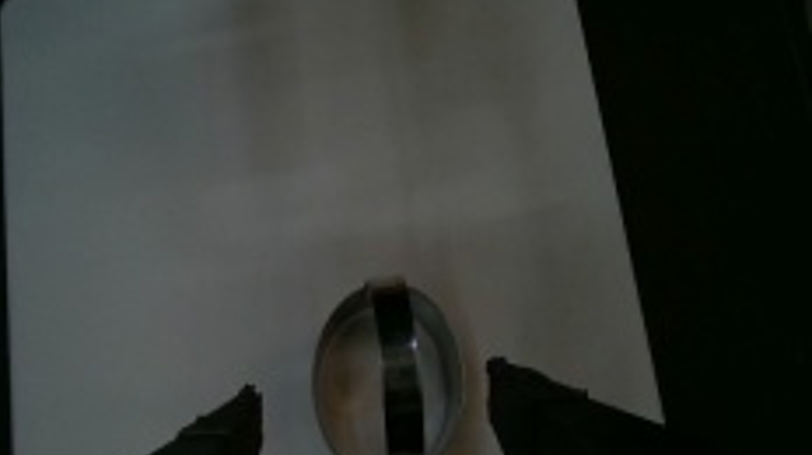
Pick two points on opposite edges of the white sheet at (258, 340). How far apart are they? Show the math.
True size ≈ 29.6 cm
Edge pixels: (12, 349), (642, 327)
Apparent size = √((642 − 12)² + (349 − 327)²) = 630 px
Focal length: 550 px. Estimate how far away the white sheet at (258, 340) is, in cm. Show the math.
Distance = focal length × true size ÷ apparent size = 550 × 29.6 ÷ 630 = 25.8 cm
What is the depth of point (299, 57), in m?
0.28
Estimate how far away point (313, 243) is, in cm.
26.4
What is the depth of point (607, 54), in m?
0.28
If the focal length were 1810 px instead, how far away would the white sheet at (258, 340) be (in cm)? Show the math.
Distance = focal length × true size ÷ apparent size = 1810 × 29.6 ÷ 630 = 85.0 cm
